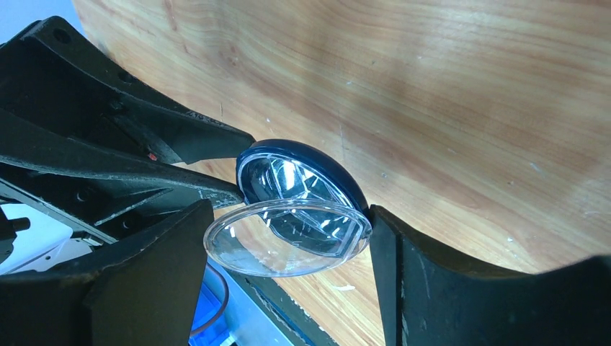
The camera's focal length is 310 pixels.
**checking depth order, the spot at x=448, y=132 or the spot at x=331, y=143 nearer the camera?**
The spot at x=448, y=132.

**checking depth order, the spot at x=60, y=207 or the spot at x=245, y=91 nearer the camera?**
The spot at x=60, y=207.

**checking depth order, the spot at x=104, y=324 or the spot at x=470, y=172 nearer the camera?**
The spot at x=104, y=324.

**In three-dimensional space, how far apart are the spot at x=104, y=324 and the spot at x=470, y=172? Round it. Write numbers in words.**
Fifteen centimetres.

**Checking: how far is the spot at x=261, y=254 from my camera right now? Round it. Write numbers in words.**
Fourteen centimetres.

